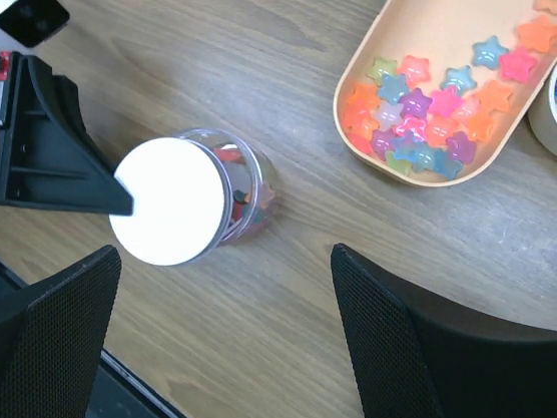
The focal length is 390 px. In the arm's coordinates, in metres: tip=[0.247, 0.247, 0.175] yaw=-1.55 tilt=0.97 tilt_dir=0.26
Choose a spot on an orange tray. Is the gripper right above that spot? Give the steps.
Orange tray: at (442, 9)
Going straight down, the gripper lands at: (300, 239)
Error right in the picture: about 0.103 m
Error up in the picture: about 0.158 m
Picture right, in the arm's axes = (cos(yaw), sin(yaw)) = (cos(-1.55), sin(-1.55)) = (0.021, -1.000)
Picture up, in the arm's axes = (-sin(yaw), cos(yaw)) = (1.000, 0.021)
Move = error right * picture right + error up * picture up = 0.103 * (0.021, -1.000) + 0.158 * (1.000, 0.021) = (0.160, -0.100) m
Goal = tip + move = (0.247, 0.247) + (0.160, -0.100) = (0.407, 0.147) m
Length of the move = sqrt(0.160^2 + (-0.100)^2) = 0.189 m
Lined up (within 0.02 m)? 0.189 >= 0.02, so no
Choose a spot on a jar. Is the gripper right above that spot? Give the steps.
Jar: at (201, 185)
Going straight down, the gripper lands at: (300, 239)
Error right in the picture: about -0.043 m
Error up in the picture: about 0.035 m
Picture right, in the arm's axes = (cos(yaw), sin(yaw)) = (cos(-1.55), sin(-1.55)) = (0.021, -1.000)
Picture up, in the arm's axes = (-sin(yaw), cos(yaw)) = (1.000, 0.021)
Move = error right * picture right + error up * picture up = -0.043 * (0.021, -1.000) + 0.035 * (1.000, 0.021) = (0.034, 0.044) m
Goal = tip + move = (0.247, 0.247) + (0.034, 0.044) = (0.281, 0.291) m
Length of the move = sqrt(0.034^2 + 0.044^2) = 0.056 m
Lined up (within 0.02 m)? 0.056 >= 0.02, so no
